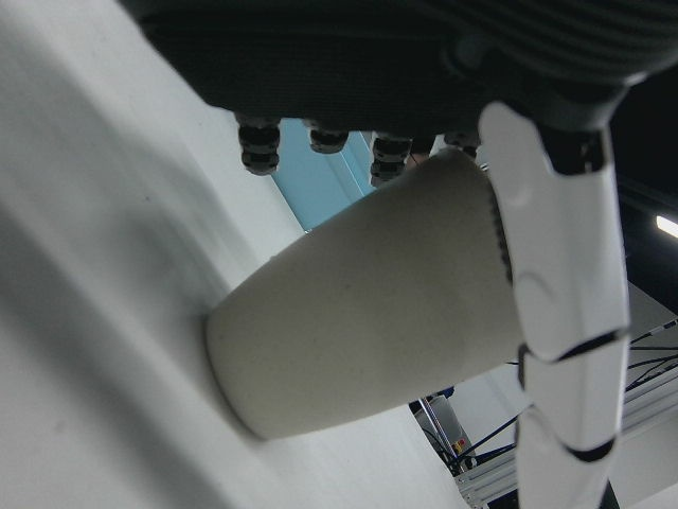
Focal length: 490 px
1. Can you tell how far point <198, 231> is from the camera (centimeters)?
Roughly 22.5 centimetres.
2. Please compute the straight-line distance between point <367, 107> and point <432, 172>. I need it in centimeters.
Around 6.9 centimetres, point to point.
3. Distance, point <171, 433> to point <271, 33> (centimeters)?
approx 9.8 centimetres
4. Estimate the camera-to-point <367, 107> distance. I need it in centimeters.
It's 9.1 centimetres away.
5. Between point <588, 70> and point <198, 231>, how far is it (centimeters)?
Approximately 19.0 centimetres.
